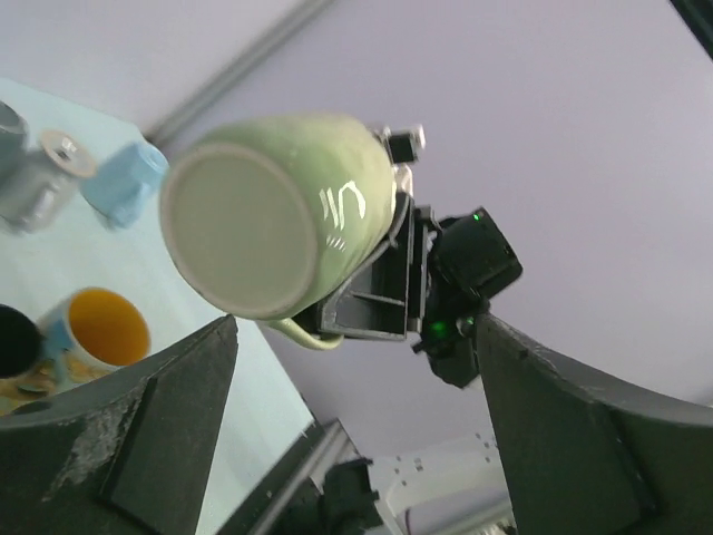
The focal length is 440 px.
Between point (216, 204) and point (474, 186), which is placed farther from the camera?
point (474, 186)

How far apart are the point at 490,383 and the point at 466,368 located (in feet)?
0.913

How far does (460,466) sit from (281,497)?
10.45 inches

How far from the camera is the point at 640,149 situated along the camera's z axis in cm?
75.7

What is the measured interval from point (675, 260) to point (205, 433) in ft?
2.884

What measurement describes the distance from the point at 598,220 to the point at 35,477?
873 millimetres

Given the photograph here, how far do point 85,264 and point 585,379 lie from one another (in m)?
0.629

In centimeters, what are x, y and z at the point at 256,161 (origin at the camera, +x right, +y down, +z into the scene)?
(-3.7, -4.0, 15.7)

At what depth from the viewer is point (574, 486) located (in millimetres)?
81

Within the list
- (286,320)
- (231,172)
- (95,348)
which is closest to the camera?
(231,172)

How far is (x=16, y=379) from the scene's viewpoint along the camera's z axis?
0.329 m

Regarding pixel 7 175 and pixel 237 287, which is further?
pixel 7 175

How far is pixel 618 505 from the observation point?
6.8cm

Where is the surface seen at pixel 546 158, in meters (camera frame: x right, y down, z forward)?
(0.341, -0.205, 0.793)

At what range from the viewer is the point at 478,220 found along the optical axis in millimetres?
357

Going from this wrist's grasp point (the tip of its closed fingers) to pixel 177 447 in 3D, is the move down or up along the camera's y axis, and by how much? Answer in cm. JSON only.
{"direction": "down", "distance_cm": 2.4}

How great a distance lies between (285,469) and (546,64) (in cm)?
83.2

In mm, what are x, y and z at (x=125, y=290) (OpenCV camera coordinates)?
(-327, 27, 602)

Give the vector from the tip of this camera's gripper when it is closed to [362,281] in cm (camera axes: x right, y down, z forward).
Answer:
(0.3, -1.1, 11.5)

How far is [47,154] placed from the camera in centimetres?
48.7

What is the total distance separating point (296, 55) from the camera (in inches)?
34.80

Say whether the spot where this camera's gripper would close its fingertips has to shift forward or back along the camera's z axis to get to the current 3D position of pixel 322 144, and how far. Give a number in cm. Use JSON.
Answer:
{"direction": "forward", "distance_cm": 2.1}

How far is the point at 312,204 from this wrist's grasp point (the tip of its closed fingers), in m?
0.046

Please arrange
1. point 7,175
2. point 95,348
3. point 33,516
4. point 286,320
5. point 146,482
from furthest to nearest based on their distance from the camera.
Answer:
point 7,175 > point 95,348 > point 286,320 > point 146,482 > point 33,516

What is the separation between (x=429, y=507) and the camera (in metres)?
0.862

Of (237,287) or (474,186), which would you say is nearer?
(237,287)

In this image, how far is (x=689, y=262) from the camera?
29.73 inches
